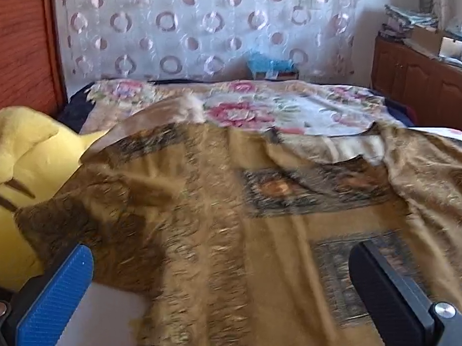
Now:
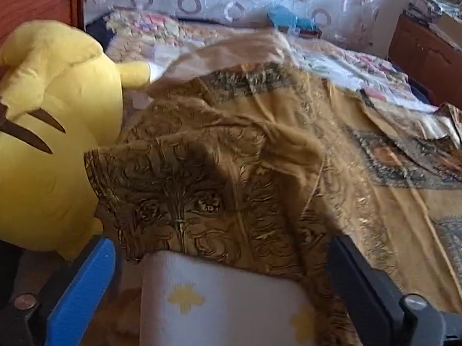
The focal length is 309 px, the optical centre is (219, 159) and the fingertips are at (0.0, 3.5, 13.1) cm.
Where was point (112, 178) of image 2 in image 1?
[29, 226]
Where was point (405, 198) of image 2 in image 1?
[280, 225]
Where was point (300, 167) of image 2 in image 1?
[155, 208]
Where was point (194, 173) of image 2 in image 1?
[81, 219]
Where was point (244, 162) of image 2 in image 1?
[114, 208]
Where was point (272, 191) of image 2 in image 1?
[135, 229]
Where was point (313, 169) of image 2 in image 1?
[167, 208]
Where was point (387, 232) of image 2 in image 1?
[246, 257]
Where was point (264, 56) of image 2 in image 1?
[169, 118]
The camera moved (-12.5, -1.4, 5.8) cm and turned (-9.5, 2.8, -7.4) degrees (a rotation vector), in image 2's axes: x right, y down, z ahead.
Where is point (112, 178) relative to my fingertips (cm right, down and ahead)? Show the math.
Match in image 1: (29, 226)
Lens distortion: too large to triangulate
Depth ≈ 18.1 cm
Right of the camera ≈ -6.6 cm
Down from the camera ≈ 1.2 cm
From the fingertips = (right, down, depth) − fingertips = (-6.6, 1.2, 18.1) − (0.0, 3.5, 13.1) = (-6.6, -2.3, 5.0) cm
Would the fingertips close on that exact spot? no
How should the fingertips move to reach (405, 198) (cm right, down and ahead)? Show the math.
Match in image 1: (280, 225)
Lens distortion: too large to triangulate
Depth ≈ 23.4 cm
Right of the camera ≈ 16.4 cm
Down from the camera ≈ 3.5 cm
From the fingertips = (right, down, depth) − fingertips = (16.4, 3.5, 23.4) − (0.0, 3.5, 13.1) = (16.4, 0.0, 10.3) cm
Would the fingertips close on that exact spot? no
